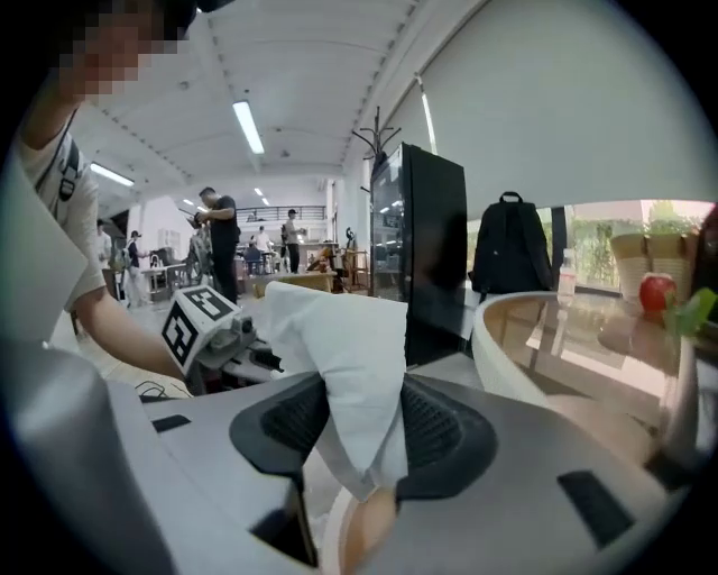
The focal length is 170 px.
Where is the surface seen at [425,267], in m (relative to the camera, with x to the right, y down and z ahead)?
(0.282, -0.095, 0.740)

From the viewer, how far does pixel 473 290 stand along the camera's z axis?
72.9 cm

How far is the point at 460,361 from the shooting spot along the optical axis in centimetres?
83.0

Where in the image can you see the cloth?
(342,355)

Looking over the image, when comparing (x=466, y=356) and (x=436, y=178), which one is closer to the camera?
(x=436, y=178)

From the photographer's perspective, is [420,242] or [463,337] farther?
[463,337]

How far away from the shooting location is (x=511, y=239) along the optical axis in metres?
0.611

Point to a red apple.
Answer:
(655, 291)

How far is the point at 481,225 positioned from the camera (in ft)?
2.438

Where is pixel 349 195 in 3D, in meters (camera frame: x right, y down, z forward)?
(-0.292, -1.985, 3.381)

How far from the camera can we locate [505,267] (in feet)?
1.996

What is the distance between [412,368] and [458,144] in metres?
1.572

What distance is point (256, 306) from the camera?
209.4 cm

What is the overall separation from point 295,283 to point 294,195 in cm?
409.6

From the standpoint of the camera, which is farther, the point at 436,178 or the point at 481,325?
the point at 436,178

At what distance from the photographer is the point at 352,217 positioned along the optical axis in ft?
10.394

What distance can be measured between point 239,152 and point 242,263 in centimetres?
247.6

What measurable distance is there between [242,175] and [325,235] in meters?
2.493

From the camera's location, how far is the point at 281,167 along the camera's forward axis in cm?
321.1
